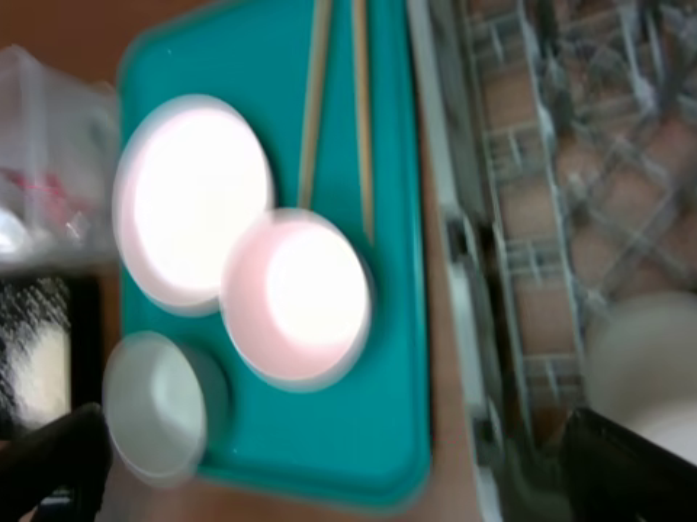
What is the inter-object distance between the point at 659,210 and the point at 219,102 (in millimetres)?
338

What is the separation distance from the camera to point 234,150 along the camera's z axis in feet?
1.348

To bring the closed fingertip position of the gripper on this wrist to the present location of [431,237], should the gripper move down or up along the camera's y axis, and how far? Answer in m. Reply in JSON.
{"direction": "up", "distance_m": 0.052}

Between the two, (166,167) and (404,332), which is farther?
(166,167)

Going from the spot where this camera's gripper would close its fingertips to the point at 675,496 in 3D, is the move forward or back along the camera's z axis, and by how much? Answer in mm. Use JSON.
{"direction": "back", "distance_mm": 29}

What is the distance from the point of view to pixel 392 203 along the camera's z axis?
35.2cm

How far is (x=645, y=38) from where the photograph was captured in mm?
276

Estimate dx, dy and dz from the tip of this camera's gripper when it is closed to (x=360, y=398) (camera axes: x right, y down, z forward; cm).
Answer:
(1.2, 7.0, 26.4)

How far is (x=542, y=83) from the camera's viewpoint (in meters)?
0.301

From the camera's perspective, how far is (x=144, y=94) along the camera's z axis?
18.62 inches

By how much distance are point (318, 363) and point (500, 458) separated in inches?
5.86

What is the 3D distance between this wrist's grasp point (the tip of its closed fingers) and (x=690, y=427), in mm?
136

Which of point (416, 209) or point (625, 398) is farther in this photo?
point (416, 209)

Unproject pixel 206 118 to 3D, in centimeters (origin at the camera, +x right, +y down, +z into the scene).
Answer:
(-12.7, -12.8, 41.7)

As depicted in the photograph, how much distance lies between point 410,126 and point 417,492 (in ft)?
0.856

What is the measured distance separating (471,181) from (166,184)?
1.015 feet

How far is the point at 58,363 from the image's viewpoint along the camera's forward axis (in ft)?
1.704

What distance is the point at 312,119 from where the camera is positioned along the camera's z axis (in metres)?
0.379

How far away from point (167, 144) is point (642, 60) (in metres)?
0.381

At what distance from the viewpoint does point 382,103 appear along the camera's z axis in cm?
35.7

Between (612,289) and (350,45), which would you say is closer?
(612,289)

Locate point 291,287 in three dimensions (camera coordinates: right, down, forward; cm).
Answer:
(-4.6, 2.1, 37.4)

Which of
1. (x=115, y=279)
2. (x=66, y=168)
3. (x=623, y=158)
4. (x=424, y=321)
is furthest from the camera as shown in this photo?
(x=115, y=279)

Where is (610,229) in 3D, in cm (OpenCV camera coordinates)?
(15.8, -1.9, 28.9)

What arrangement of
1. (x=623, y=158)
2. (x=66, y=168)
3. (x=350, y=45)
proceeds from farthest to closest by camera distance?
(x=66, y=168) → (x=350, y=45) → (x=623, y=158)

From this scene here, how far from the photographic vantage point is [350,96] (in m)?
0.369

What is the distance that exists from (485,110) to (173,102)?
0.980ft
